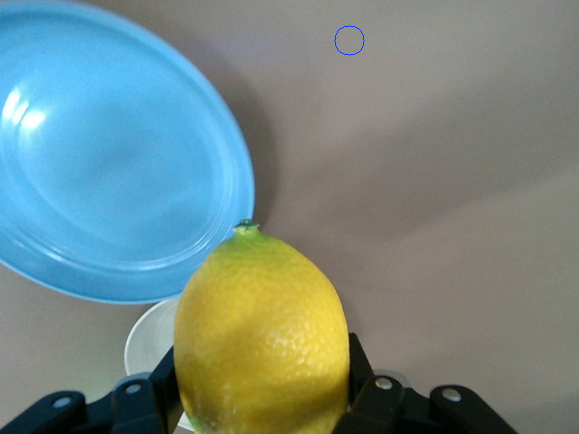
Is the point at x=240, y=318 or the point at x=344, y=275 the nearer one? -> Between the point at x=240, y=318 and the point at x=344, y=275, the lens is nearest to the point at x=240, y=318.
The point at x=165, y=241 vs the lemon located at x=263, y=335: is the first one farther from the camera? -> Yes
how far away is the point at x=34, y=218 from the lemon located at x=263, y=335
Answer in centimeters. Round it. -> The Euclidean distance from the lemon located at x=263, y=335 to the point at x=34, y=218 measures 24 cm.
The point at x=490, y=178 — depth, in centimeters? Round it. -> The point at x=490, y=178 is at a depth of 24 cm.
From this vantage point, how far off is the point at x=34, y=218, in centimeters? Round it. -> The depth of the point at x=34, y=218 is 25 cm.
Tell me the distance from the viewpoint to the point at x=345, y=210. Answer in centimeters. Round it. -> The photo places the point at x=345, y=210 at a depth of 26 cm.
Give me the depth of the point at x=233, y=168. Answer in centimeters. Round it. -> The point at x=233, y=168 has a depth from the camera of 23 cm.
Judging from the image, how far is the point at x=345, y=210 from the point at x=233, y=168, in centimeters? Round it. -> The distance from the point at x=345, y=210 to the point at x=233, y=168 is 9 cm.
